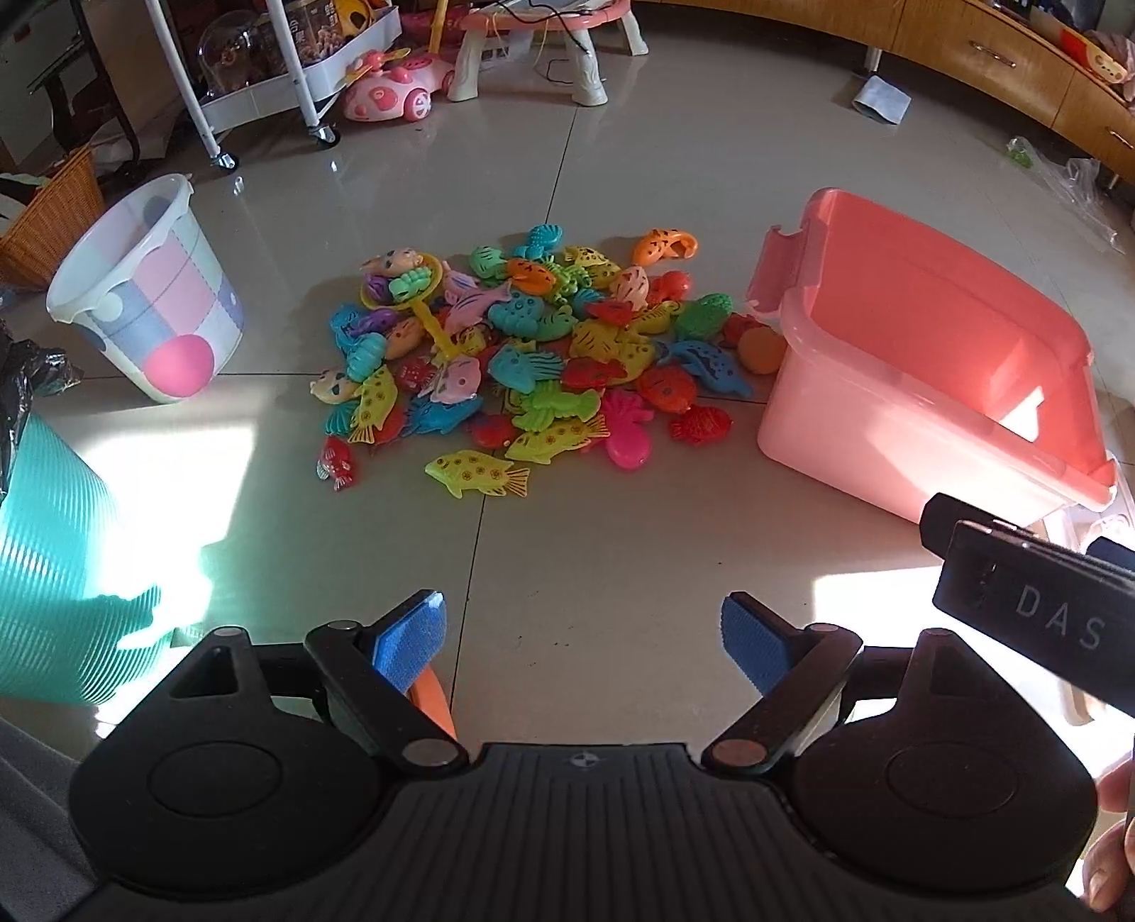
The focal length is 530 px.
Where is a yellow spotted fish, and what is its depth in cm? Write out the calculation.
Location: (479, 474)
Endpoints: (428, 475), (529, 472)
Apparent size = √((529 − 428)² + (475 − 472)²) = 101 px
Real size ≈ 7.6 cm
Depth = focal length × real size / apparent size = 530 × 7.6 / 101 = 39.9 cm
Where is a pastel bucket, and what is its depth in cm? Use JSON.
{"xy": [150, 284], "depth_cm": 32.4}
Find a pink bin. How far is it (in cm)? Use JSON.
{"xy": [923, 398], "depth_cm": 24.0}
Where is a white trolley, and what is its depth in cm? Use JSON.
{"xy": [284, 71], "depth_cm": 52.5}
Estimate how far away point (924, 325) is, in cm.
37.2
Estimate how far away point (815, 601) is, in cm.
35.0
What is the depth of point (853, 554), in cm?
36.4
